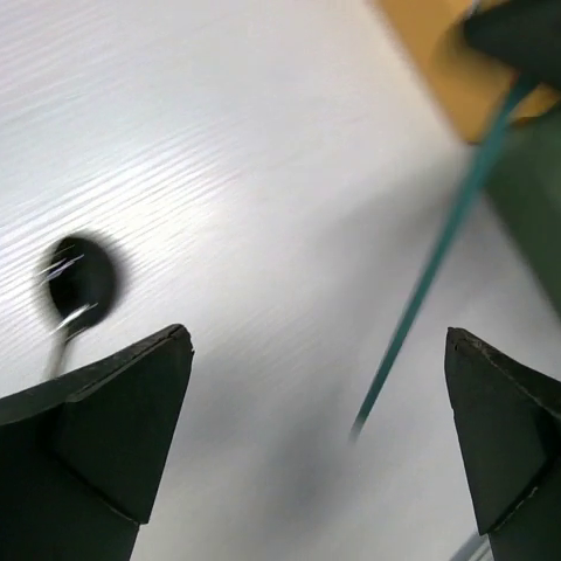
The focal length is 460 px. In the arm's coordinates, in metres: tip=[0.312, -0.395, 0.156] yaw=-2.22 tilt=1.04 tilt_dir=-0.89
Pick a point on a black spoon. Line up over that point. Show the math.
Black spoon: pixel (82, 279)
Where the gripper would land: (240, 335)
Offset right in the image ~ -0.085 m
Offset up in the image ~ 0.029 m
Image right, in the arm's axes = (cos(yaw), sin(yaw)) = (cos(-2.22), sin(-2.22)) = (-0.605, -0.797)
Image up, in the arm's axes = (-sin(yaw), cos(yaw)) = (0.797, -0.605)
Move = offset right * image right + offset up * image up = -0.085 * (-0.605, -0.797) + 0.029 * (0.797, -0.605) = (0.075, 0.050) m
Target = tip + move = (0.312, -0.395) + (0.075, 0.050) = (0.387, -0.345) m
Distance to move = sqrt(0.075**2 + 0.050**2) = 0.090 m
Lined up to begin with (within 0.02 m)? 0.090 >= 0.02, so no
